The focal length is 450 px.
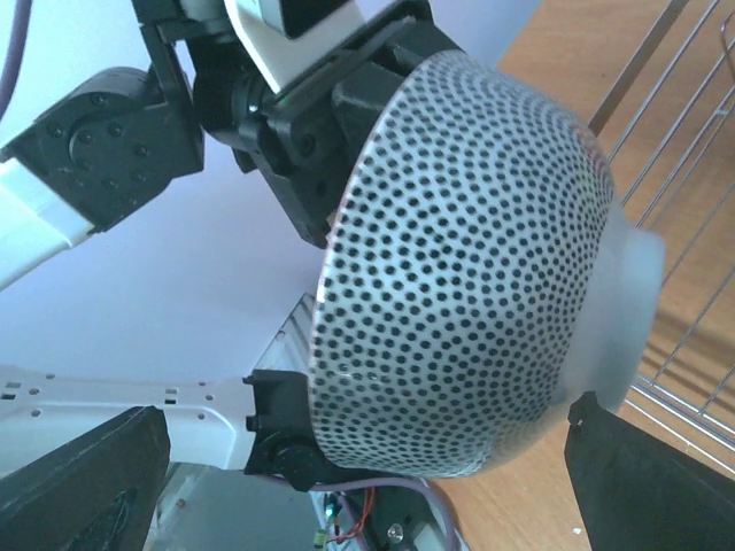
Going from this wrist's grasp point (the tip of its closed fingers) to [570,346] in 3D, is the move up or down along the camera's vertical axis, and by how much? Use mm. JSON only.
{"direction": "up", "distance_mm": 19}

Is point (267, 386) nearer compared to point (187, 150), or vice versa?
point (187, 150)

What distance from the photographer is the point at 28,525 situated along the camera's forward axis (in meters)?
0.058

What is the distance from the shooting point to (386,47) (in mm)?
162

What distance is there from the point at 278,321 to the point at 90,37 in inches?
17.39

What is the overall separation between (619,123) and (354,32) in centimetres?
34.4

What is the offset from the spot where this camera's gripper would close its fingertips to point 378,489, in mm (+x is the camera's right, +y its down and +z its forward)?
(13, 175, 336)

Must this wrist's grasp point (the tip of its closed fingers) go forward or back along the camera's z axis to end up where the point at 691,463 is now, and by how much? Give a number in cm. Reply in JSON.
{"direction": "back", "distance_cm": 2.8}

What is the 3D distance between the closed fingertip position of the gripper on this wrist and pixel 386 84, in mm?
111

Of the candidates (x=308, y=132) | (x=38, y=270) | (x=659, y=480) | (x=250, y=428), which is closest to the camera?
(x=659, y=480)

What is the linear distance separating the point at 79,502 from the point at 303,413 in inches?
12.85

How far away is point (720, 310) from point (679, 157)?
0.135 meters

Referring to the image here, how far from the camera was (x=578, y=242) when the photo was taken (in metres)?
0.087

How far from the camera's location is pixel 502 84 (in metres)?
0.095

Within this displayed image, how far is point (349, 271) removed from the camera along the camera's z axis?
0.265 ft

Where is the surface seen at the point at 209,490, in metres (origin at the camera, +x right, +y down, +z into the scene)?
(-0.241, 0.341, 0.699)

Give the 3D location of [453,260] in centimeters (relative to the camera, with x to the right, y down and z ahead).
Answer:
(1.6, -0.2, 7.9)

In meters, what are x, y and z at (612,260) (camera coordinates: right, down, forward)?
(0.053, -0.003, 0.096)

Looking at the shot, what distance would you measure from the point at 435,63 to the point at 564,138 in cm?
3.1

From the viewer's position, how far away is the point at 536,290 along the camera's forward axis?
3.25 inches

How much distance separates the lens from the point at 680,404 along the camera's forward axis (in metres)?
0.287

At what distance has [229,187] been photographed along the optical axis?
1.987ft

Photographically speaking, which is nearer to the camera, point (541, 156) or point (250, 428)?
point (541, 156)

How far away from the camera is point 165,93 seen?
21.3cm

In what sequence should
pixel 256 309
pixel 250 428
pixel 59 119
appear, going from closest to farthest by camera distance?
pixel 59 119, pixel 250 428, pixel 256 309

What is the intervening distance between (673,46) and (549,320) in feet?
1.509

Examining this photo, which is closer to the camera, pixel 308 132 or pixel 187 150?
pixel 308 132
